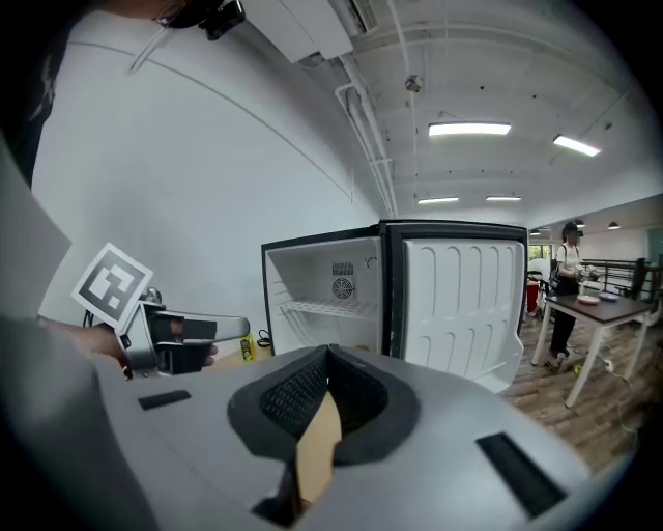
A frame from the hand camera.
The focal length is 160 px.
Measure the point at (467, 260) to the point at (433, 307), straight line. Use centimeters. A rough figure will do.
Approximately 12 centimeters.
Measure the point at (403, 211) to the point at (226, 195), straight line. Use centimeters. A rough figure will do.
Approximately 487 centimeters.
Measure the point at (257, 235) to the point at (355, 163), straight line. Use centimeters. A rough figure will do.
Approximately 242 centimeters.
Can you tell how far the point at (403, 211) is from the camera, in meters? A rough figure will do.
It's roughly 4.43 meters from the lens.
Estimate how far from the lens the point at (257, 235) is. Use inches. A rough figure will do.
31 inches or so.
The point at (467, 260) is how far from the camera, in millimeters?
251 millimeters, roughly.
